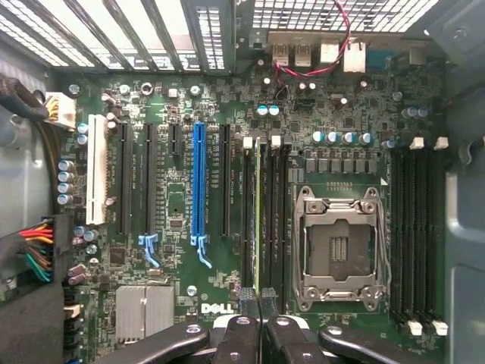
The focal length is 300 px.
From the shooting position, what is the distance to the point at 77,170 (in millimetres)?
247

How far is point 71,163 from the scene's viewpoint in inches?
9.64

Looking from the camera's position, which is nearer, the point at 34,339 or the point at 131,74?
the point at 34,339

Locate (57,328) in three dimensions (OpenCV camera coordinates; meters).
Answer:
(-0.133, 0.104, 0.214)

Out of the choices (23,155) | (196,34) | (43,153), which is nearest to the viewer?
(196,34)

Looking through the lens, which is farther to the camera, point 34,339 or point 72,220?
point 72,220

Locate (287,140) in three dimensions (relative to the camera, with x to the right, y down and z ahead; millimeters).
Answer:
(35, -35, 232)

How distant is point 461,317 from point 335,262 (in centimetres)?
10.7

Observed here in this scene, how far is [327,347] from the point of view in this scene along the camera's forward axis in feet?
0.275

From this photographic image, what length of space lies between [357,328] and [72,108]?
300mm

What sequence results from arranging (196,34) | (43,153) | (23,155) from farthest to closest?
(43,153), (23,155), (196,34)

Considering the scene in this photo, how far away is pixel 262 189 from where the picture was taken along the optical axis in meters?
0.249

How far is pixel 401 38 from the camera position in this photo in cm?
22.6

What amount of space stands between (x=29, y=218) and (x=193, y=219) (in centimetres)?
12.2

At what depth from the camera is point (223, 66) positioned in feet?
0.766

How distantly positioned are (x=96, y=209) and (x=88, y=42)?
121 millimetres

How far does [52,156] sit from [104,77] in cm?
7.8

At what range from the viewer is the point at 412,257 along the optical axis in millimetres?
249

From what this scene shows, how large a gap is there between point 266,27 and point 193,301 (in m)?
0.221

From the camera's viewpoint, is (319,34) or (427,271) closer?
(319,34)

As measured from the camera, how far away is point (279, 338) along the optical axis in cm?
8.4

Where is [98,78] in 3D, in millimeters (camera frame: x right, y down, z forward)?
(-121, -90, 249)

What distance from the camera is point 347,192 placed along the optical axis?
0.252 meters
